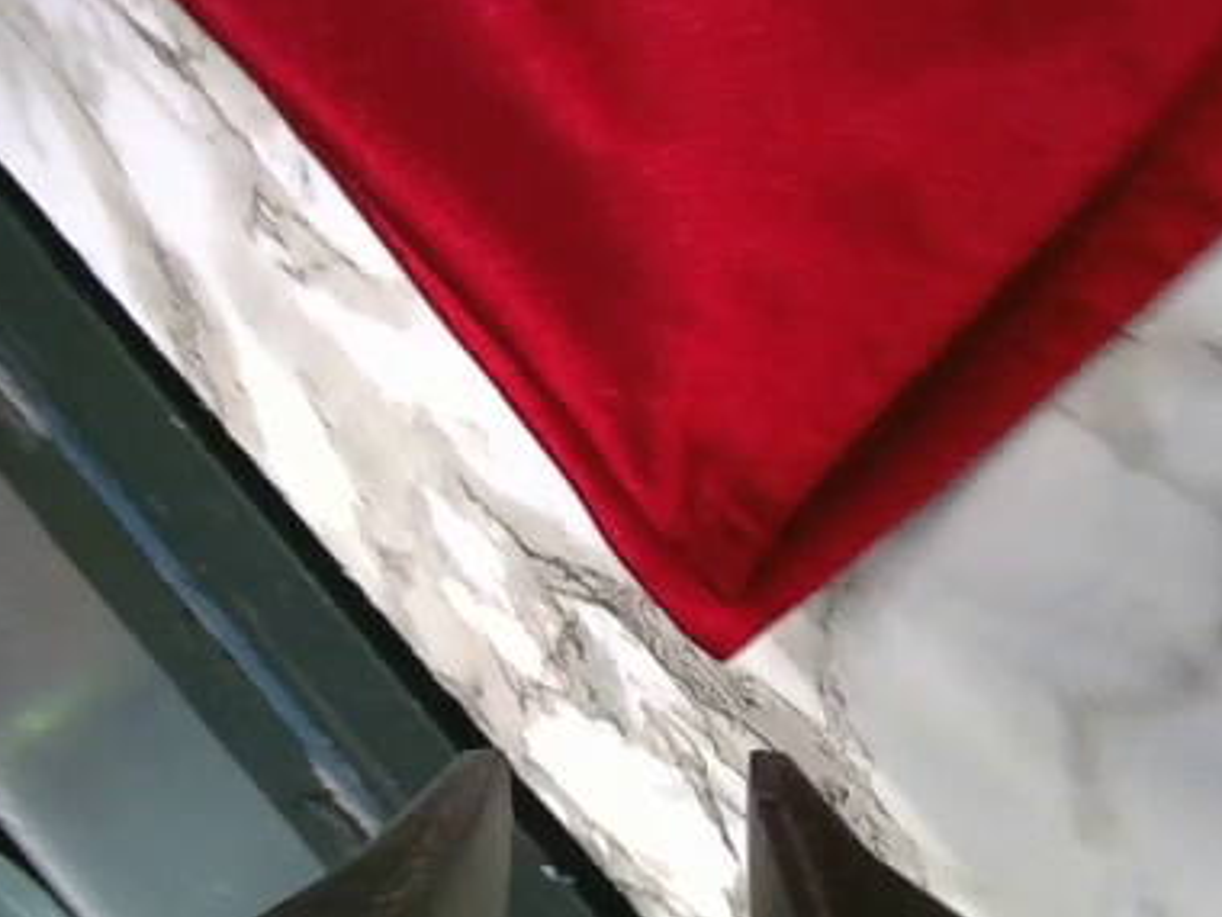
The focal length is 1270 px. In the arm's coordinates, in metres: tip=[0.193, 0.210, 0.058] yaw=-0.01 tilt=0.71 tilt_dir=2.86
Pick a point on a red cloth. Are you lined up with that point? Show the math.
Red cloth: pixel (779, 149)
Spot straight below the gripper: (847, 587)
Error right in the image ≈ -0.008 m
Error up in the image ≈ 0.063 m
Image right, in the arm's axes = (cos(yaw), sin(yaw)) = (cos(-0.01), sin(-0.01)) = (1.000, -0.010)
Image up, in the arm's axes = (-sin(yaw), cos(yaw)) = (0.010, 1.000)
Move = error right * image right + error up * image up = -0.008 * (1.000, -0.010) + 0.063 * (0.010, 1.000) = (-0.007, 0.063) m
New position = tip + move = (0.193, 0.210) + (-0.007, 0.063) = (0.186, 0.273) m
Distance to move = sqrt((-0.007)^2 + 0.063^2) = 0.063 m
Lined up (within 0.02 m)? 0.063 >= 0.02, so no
